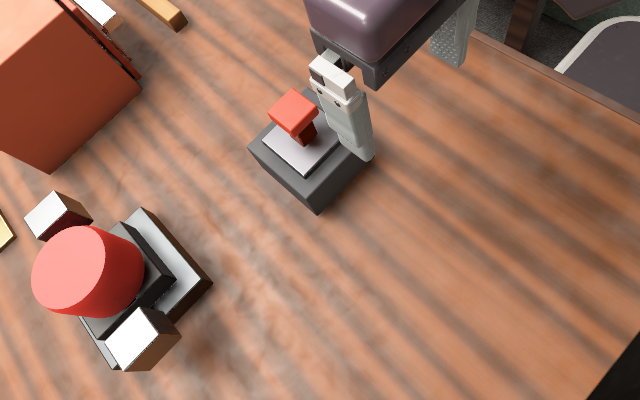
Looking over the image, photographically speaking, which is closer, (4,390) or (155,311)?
(155,311)

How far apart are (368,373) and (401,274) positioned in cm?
10.3

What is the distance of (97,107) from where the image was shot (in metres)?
0.563

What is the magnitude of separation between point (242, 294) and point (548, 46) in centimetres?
136.4

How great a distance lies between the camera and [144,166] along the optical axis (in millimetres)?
546

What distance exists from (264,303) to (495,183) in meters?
0.281

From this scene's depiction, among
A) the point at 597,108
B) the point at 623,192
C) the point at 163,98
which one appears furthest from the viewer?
the point at 163,98

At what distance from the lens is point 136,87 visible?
0.587 m

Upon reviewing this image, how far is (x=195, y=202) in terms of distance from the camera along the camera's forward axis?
0.508 metres

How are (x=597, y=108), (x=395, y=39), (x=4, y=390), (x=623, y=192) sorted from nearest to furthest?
1. (x=395, y=39)
2. (x=623, y=192)
3. (x=597, y=108)
4. (x=4, y=390)

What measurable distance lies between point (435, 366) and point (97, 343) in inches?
13.84

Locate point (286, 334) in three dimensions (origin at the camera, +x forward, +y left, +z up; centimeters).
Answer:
(42.5, 3.5, -14.1)

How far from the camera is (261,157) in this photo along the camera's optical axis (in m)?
0.446

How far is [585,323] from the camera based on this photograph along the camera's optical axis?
371mm

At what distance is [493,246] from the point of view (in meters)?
0.413

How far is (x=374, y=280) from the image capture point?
42.6 cm

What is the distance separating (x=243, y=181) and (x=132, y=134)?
19.4 centimetres

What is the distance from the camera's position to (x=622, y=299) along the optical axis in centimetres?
37.2

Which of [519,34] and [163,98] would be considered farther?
[519,34]

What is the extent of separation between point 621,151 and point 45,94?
2.177 feet

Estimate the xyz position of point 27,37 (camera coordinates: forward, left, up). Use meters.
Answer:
(0.457, 0.330, 0.183)

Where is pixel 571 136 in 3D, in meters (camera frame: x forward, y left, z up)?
(0.437, -0.271, 0.068)
